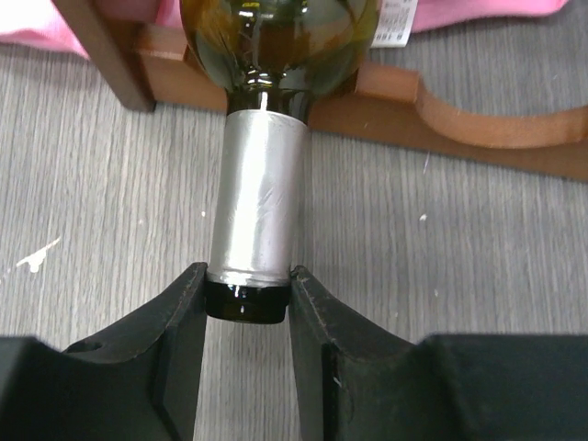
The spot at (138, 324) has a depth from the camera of 3.3 inches.
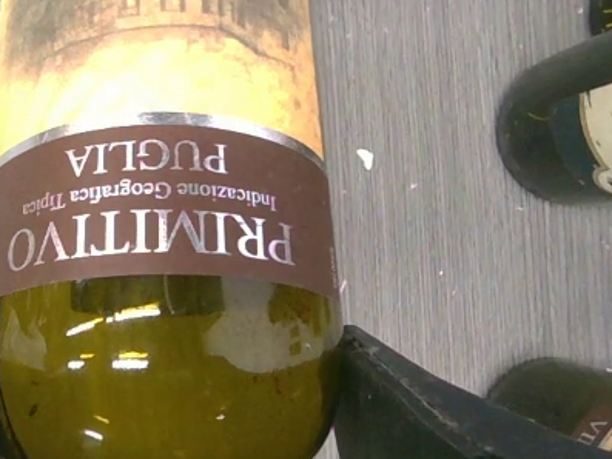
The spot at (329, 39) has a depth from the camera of 13.3 inches.
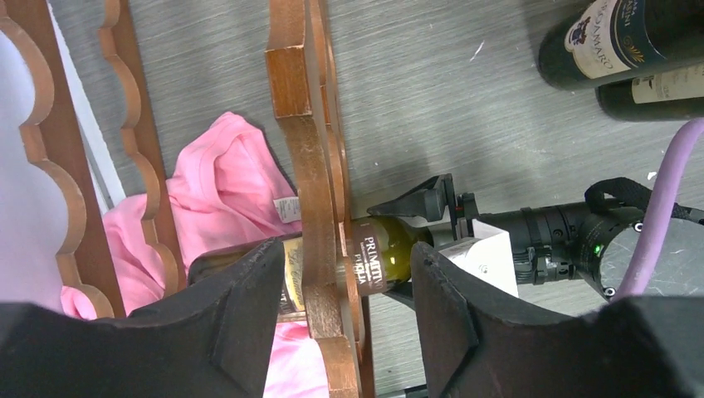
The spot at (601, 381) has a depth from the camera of 1.5 inches.
